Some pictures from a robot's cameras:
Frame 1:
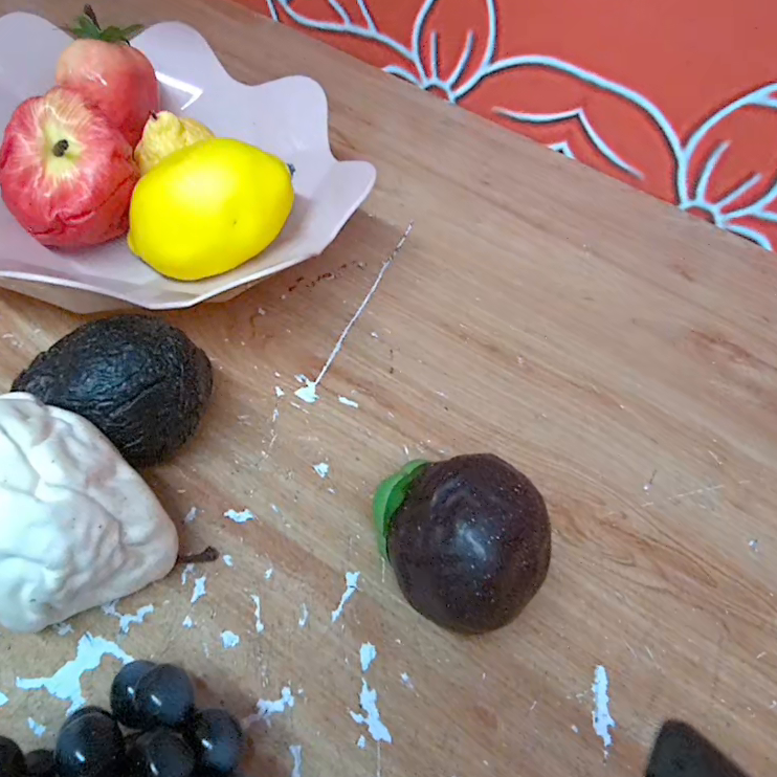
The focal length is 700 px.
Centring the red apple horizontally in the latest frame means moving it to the right.
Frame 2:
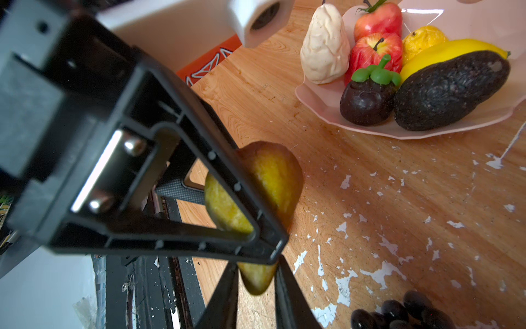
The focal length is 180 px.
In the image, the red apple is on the right.
